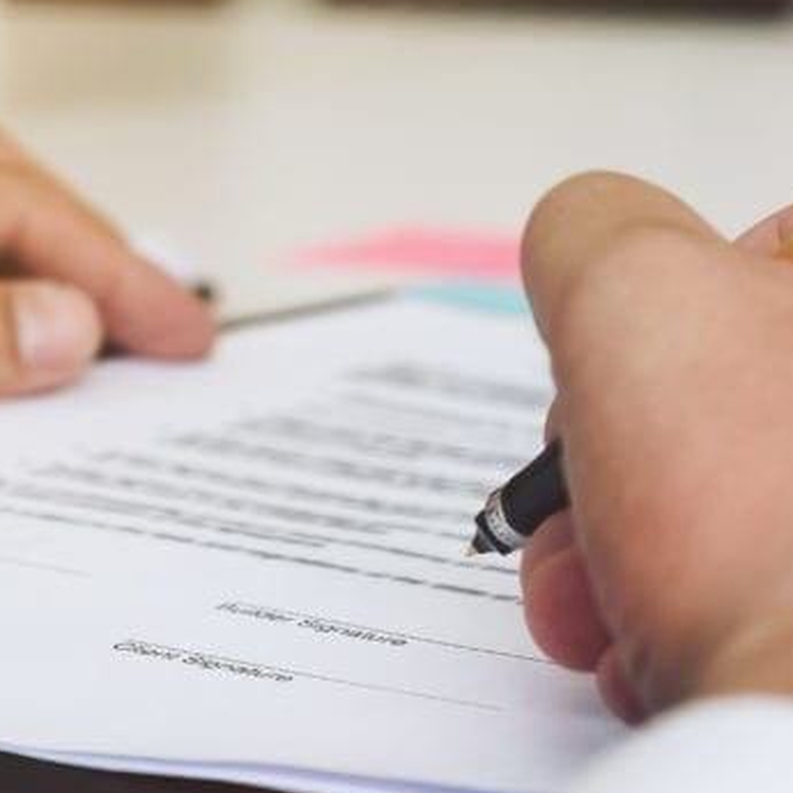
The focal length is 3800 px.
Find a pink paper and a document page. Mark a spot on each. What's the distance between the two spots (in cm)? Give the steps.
Pink paper: pixel (417, 253), depth ≈ 96.8 cm
Document page: pixel (93, 571), depth ≈ 64.3 cm
Difference in the image plane ≈ 10.1 cm
Depth difference = 96.8 - 64.3 = 32.5 cm
Total distance = √(difference in the image plane² + depth difference²) = √(10.1² + 32.5²) = 34.0 cm
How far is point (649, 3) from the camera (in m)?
1.548
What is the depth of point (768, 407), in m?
0.554
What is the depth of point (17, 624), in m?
0.618
